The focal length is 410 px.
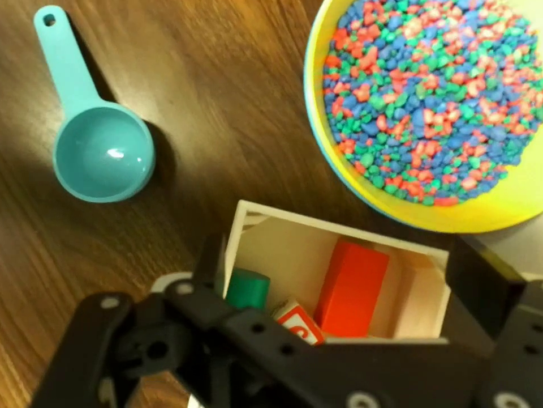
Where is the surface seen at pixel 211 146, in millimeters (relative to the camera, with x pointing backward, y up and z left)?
(-294, 41, 43)

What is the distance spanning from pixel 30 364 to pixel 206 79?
232mm

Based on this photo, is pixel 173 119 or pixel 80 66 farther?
pixel 173 119

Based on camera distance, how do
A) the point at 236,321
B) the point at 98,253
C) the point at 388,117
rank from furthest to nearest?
the point at 98,253 > the point at 388,117 > the point at 236,321

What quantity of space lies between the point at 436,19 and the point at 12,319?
1.119 ft

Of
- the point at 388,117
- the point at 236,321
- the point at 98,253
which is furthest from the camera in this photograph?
the point at 98,253

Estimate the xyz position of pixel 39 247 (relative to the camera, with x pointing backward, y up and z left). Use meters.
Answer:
(-0.280, -0.030, 0.160)

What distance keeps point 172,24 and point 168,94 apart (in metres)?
0.050

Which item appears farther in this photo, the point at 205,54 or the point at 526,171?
the point at 205,54

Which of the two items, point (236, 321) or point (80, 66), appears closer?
point (236, 321)

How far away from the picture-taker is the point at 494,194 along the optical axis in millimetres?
263

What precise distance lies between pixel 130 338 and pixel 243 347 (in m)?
0.035

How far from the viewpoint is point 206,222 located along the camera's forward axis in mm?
293

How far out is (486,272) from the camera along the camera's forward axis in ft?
0.445

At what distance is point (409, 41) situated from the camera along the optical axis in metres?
0.255

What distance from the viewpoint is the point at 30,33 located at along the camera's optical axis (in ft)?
0.922

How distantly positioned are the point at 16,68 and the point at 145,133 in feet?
0.369

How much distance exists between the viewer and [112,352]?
92 mm

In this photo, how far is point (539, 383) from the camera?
7.6 cm

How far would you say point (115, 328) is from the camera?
0.097 metres

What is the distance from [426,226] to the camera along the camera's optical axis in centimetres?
23.3

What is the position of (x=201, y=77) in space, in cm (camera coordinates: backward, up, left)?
(-29.4, 9.0, 5.0)

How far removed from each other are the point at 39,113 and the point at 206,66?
120mm
